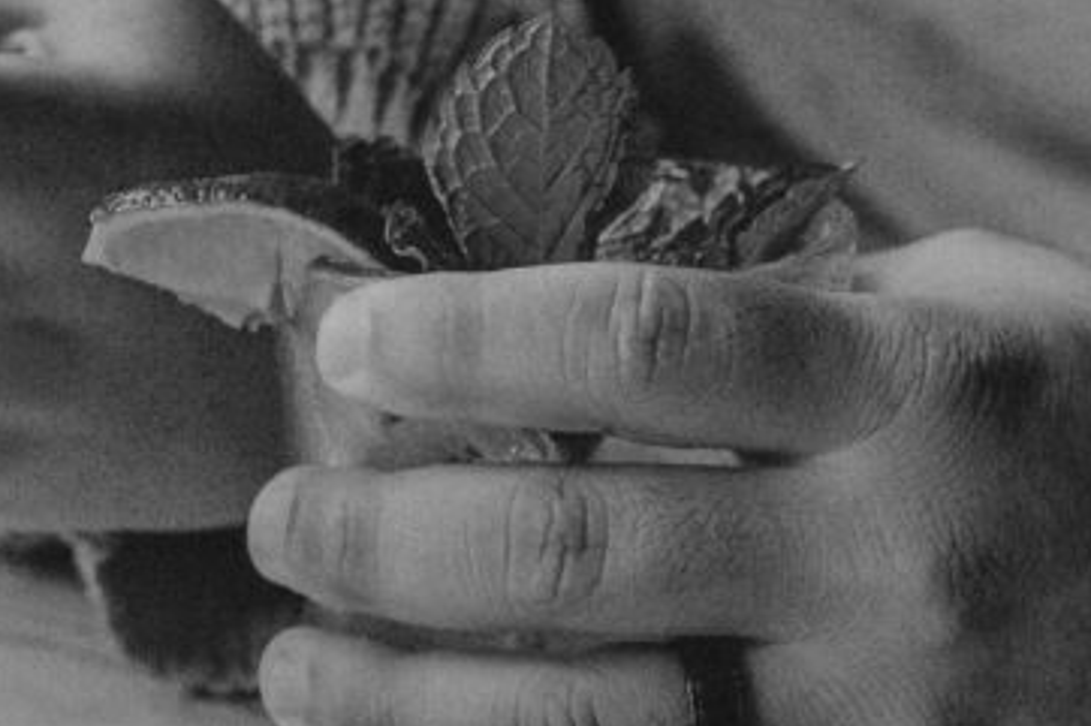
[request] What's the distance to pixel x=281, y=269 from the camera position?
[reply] 617 millimetres
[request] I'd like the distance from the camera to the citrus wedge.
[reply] 612 millimetres
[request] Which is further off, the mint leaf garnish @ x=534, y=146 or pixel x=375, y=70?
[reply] Pixel x=375, y=70
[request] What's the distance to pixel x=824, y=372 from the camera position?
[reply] 608 millimetres
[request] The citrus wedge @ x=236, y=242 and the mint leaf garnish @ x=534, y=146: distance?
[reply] 42 millimetres
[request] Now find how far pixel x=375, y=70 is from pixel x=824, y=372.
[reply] 250 millimetres
